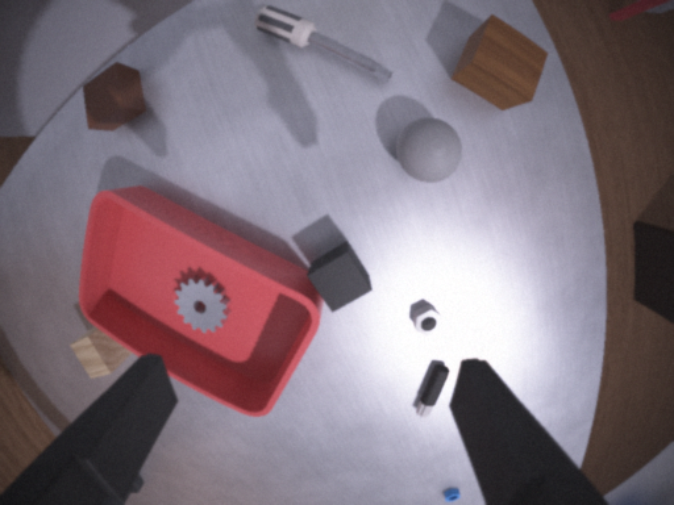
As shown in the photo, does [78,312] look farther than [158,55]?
Yes

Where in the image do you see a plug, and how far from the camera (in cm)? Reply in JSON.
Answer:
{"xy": [432, 389], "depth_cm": 22.6}

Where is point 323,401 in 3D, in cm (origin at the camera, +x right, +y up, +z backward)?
(-1.2, -13.0, -24.6)

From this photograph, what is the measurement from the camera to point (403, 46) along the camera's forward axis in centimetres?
17.0

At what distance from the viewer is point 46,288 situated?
9.08 inches

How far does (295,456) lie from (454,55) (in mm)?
384

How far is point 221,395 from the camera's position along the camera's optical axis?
0.671 ft

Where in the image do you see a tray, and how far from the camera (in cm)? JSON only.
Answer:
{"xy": [150, 275], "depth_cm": 21.6}

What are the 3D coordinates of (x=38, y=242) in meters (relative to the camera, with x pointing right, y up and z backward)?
(-0.318, 0.011, -0.217)

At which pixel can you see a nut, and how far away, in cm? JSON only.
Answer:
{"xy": [431, 325], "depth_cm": 21.9}

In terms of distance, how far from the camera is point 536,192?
0.193 m

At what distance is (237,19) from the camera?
16.6cm

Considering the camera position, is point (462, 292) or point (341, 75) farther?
point (462, 292)

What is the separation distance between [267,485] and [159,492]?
22.3 centimetres

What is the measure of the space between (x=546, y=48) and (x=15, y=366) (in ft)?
2.574

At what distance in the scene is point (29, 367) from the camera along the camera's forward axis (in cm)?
27.2

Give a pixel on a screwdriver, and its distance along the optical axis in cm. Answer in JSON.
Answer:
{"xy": [307, 34], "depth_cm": 15.6}

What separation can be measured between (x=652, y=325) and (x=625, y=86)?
1533 mm

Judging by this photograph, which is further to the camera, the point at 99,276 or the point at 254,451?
the point at 254,451

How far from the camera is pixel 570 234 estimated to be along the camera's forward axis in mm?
200

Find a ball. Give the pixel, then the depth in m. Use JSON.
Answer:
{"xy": [429, 150], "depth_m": 0.152}

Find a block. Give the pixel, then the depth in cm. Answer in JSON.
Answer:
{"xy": [340, 276], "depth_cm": 18.3}

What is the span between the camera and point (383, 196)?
199mm
